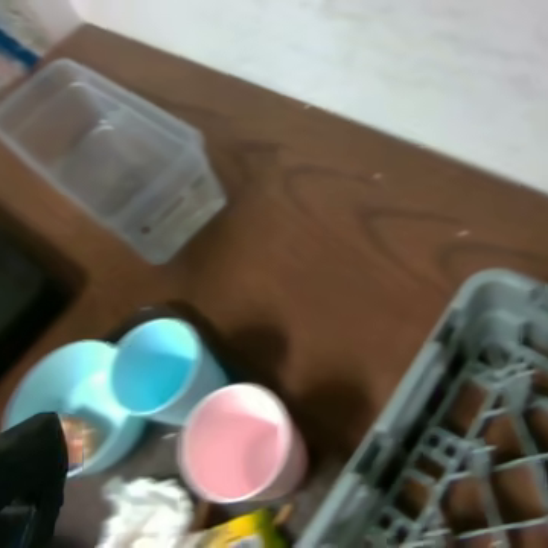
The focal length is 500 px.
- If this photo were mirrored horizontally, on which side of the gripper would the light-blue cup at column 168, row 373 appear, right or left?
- right
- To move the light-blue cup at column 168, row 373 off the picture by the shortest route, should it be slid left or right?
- left
